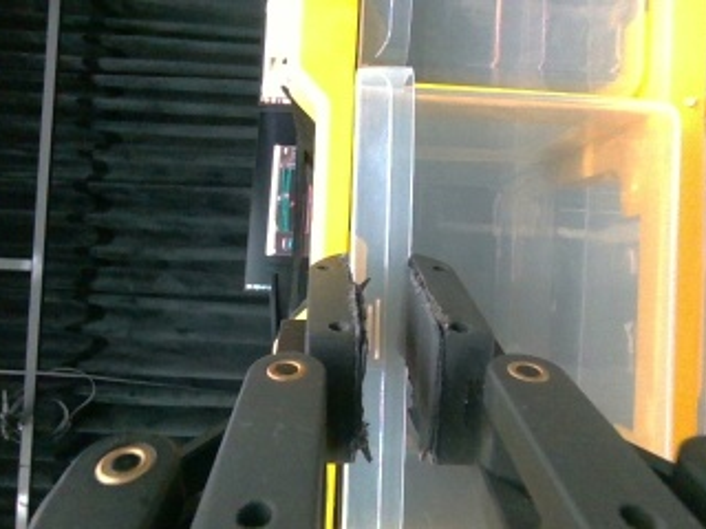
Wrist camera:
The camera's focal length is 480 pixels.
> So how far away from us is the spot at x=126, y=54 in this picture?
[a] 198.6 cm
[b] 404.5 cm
a
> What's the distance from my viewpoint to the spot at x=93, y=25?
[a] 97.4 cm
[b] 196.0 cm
b
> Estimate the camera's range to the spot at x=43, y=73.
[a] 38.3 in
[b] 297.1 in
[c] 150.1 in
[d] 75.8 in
d
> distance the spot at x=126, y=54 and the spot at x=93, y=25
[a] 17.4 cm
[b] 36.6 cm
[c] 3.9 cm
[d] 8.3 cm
a
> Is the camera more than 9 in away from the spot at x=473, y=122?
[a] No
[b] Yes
a
